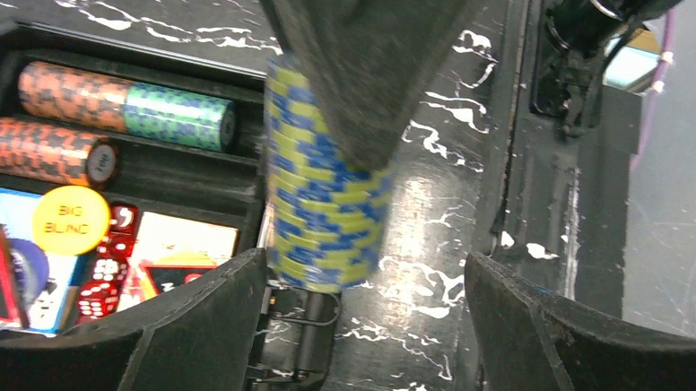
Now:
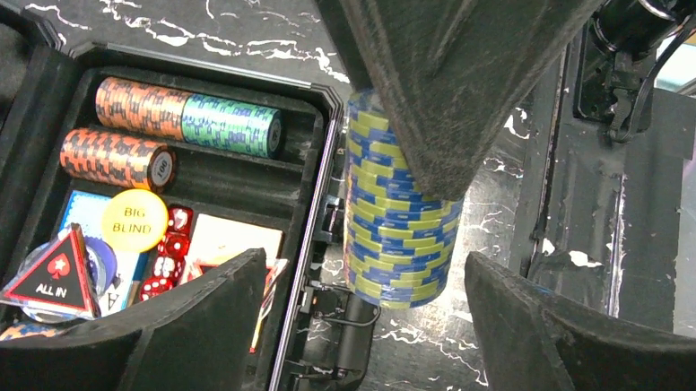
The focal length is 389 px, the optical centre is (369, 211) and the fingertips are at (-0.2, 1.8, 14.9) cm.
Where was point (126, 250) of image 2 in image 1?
[60, 252]
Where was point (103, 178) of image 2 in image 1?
[32, 173]
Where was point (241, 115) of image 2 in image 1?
[190, 105]
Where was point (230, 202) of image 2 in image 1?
[179, 198]
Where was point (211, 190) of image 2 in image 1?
[158, 186]
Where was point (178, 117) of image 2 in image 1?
[119, 107]
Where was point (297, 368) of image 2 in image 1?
[254, 372]
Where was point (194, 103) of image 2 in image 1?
[137, 92]
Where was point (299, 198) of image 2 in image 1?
[254, 194]
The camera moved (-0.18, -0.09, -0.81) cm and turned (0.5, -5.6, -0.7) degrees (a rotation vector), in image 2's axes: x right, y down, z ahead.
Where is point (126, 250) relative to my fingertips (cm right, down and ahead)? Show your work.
In image 1: (60, 252)
Lens distortion: small
Without the rotation = (60, 252) rotated by (-0.5, 5.6, 0.7) degrees = (117, 249)
Shift in x = 117 - 126 = -9 px, too small to triangulate
Depth by eye ≈ 28.5 cm
Right of the camera ≈ -18.1 cm
Down from the camera ≈ 2.9 cm
From the fingertips = (right, down, depth) - fingertips = (-18.1, 2.9, 28.5) - (-0.2, 1.8, 14.9) = (-17.9, 1.1, 13.6) cm
If I closed now, would that point be between the fingertips? no
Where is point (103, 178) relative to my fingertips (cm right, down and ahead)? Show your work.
In image 1: (32, 173)
Lens distortion: small
Without the rotation = (32, 173) rotated by (-0.5, 5.6, 0.7) degrees = (94, 176)
Shift in x = 94 - 103 = -9 px, too small to triangulate
Depth by eye ≈ 29.1 cm
Right of the camera ≈ -20.2 cm
Down from the camera ≈ -2.6 cm
From the fingertips = (right, down, depth) - fingertips = (-20.2, -2.6, 29.1) - (-0.2, 1.8, 14.9) = (-20.0, -4.4, 14.2) cm
If I closed now, would that point be between the fingertips? no
